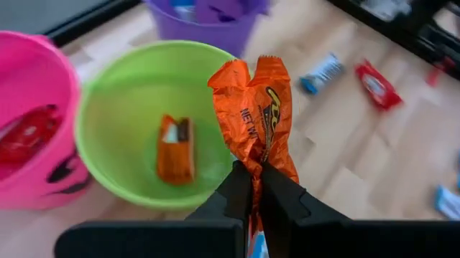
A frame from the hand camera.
In a horizontally flipped copy of this photo, is the red candy at column 385, row 97 to the right or left of the orange-wrapped candy at column 253, row 102? Format: JSON

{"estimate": "left"}

To line the pink cup up vertically with the red candy at column 385, row 97 in the picture, must the pink cup slide to the right? Format: JSON

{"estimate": "yes"}

To give the pink cup more sideways clearance from the orange-wrapped candy at column 253, row 102, which way should the pink cup be slid in the image, left or right? Format: JSON

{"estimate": "left"}

First claim: the red candy at column 385, row 97 is nearer the camera than the pink cup. Second claim: the pink cup is nearer the camera than the red candy at column 385, row 97. Which is true, the second claim or the first claim? Format: JSON

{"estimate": "the second claim"}

Treating the picture as a map oriented with south at the top, which is further south: the pink cup or the red candy at column 385, row 97? Format: JSON

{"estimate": "the red candy"}

Would the red candy at column 385, row 97 take up less of the picture if it were relocated to the pink cup's position? Format: JSON

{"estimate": "no"}

